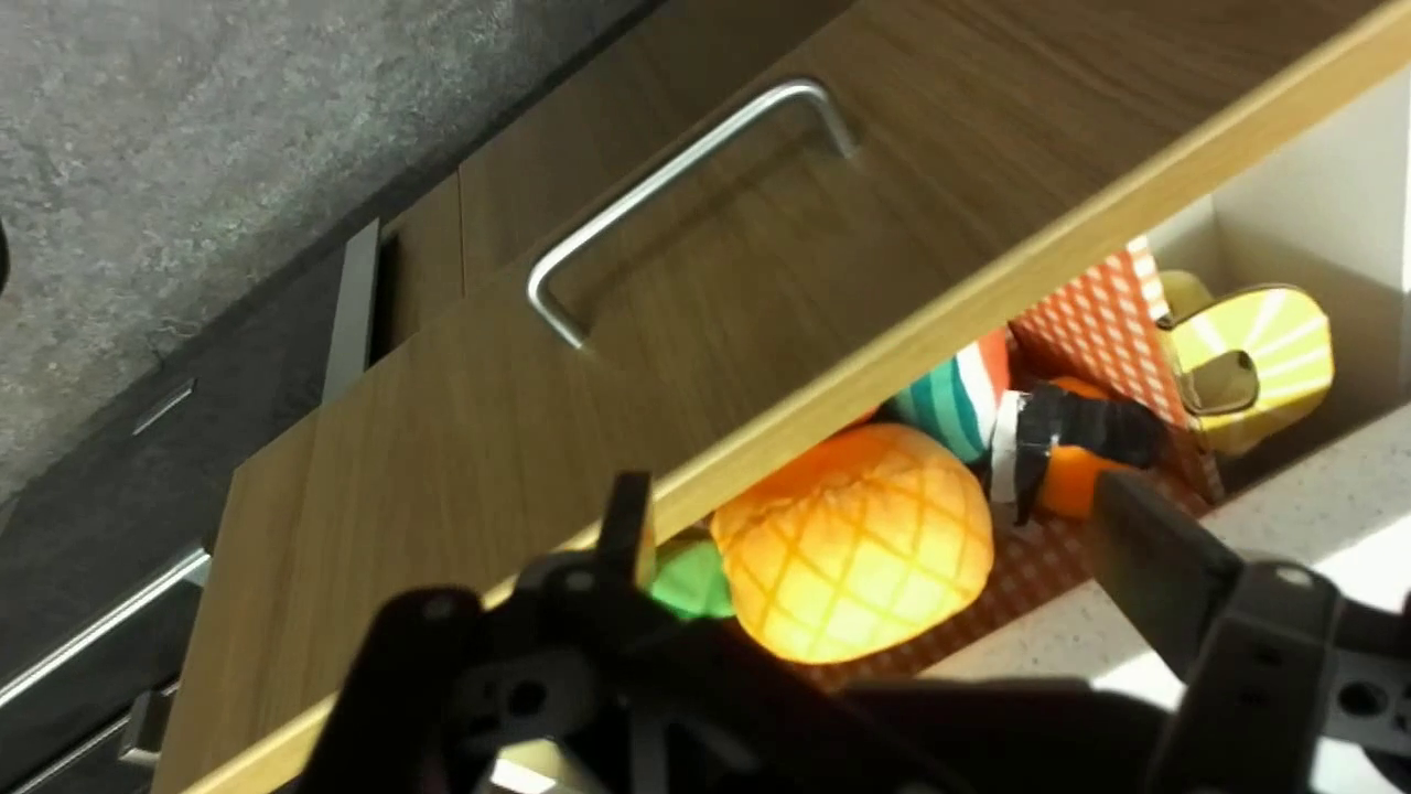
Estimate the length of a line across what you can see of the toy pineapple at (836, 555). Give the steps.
Physical span ≈ 9.8 cm
Opposite edges: (732, 608), (980, 484)
Apparent span = √((980 − 732)² + (608 − 484)²) = 277 px
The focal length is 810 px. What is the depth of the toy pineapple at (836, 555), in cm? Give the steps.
Depth = focal length × physical span ÷ apparent span = 810 × 9.8 ÷ 277 = 28.7 cm
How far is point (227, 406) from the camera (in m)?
0.754
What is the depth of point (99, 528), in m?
0.744
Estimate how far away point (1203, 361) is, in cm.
30.3
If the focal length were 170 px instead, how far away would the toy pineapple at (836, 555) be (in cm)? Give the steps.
Depth = focal length × physical span ÷ apparent span = 170 × 9.8 ÷ 277 = 6.0 cm
